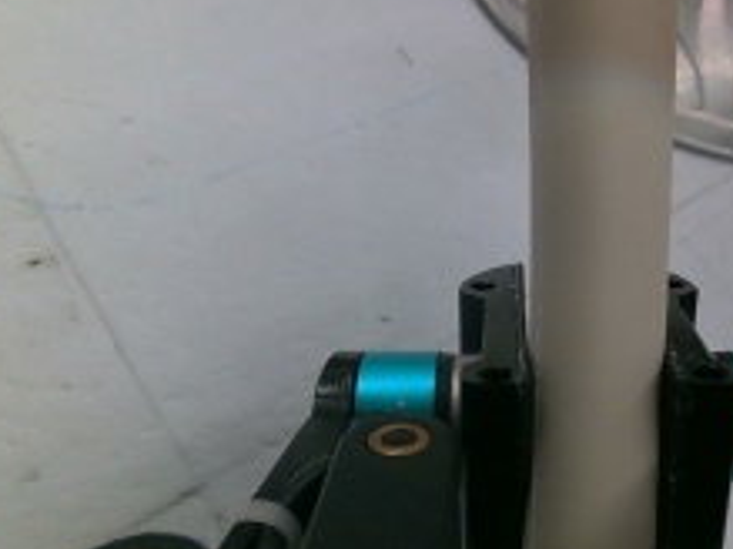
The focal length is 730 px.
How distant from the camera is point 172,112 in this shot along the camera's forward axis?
152mm

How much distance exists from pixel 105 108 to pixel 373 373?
94 mm

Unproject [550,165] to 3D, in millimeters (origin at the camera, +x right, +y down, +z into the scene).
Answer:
(18, -10, 68)

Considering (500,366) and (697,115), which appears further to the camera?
(697,115)

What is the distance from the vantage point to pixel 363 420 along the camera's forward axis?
0.243ft

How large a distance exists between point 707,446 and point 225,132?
11.2 cm

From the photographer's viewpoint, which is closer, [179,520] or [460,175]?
[179,520]

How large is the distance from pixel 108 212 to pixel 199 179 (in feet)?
0.055

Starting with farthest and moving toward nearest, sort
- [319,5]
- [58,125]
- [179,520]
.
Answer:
1. [319,5]
2. [58,125]
3. [179,520]

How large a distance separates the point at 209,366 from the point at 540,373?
2.62 inches

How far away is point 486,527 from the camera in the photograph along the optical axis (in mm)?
76

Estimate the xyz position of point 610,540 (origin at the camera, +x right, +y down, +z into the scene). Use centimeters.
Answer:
(2.7, 2.9, 7.5)

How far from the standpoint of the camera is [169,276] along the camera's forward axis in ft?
0.440

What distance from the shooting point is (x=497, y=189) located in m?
0.150

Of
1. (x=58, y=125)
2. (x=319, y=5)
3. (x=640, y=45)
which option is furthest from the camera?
(x=319, y=5)

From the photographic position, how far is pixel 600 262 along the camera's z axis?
6.8 cm

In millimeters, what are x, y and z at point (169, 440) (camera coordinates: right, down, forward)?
(-30, 26, 120)

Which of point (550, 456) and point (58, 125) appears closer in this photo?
point (550, 456)

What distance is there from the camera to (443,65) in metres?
0.167

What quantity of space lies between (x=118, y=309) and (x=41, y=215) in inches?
0.91

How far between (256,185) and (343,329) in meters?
0.034

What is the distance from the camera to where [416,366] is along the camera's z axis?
8.3cm

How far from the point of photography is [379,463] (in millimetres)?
68
